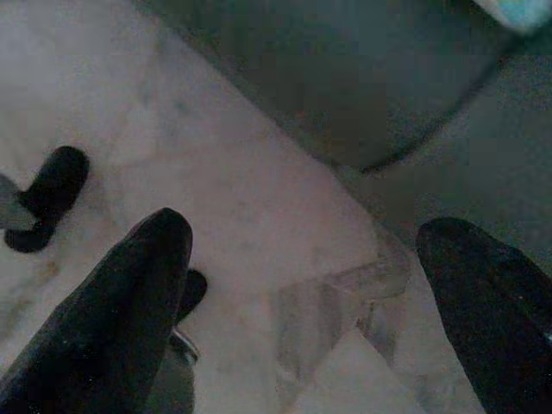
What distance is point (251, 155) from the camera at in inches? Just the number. 27.0
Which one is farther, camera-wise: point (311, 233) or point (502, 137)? point (311, 233)
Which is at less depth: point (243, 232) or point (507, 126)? point (507, 126)
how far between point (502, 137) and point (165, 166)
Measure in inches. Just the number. 21.4
